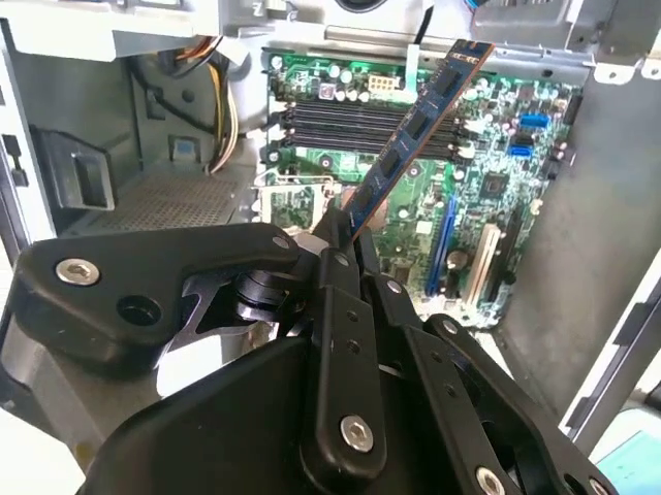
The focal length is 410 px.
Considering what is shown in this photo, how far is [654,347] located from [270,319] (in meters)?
0.245

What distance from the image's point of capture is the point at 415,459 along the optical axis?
7.0 cm

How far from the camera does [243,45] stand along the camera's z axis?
0.280 metres

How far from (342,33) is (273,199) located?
0.144m

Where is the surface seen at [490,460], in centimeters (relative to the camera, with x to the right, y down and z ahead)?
(2.7, 3.6, 6.8)

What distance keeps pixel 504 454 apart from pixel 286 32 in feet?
0.994

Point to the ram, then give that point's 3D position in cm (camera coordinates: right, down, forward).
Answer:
(413, 135), at (2.9, -3.8, 14.0)

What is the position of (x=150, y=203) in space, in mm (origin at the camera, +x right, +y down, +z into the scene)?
(-119, -29, 269)

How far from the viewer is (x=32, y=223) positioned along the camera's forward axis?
0.658ft

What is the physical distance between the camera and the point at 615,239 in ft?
0.910

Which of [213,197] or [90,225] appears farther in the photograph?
[213,197]

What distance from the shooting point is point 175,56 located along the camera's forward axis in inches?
10.19

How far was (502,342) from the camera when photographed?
0.415 meters

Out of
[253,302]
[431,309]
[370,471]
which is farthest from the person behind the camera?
[431,309]

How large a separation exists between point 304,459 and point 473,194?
1.089 ft

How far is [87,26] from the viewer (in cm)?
16.5

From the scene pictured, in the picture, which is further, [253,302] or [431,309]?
[431,309]

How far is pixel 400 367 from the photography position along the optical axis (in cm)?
9.1
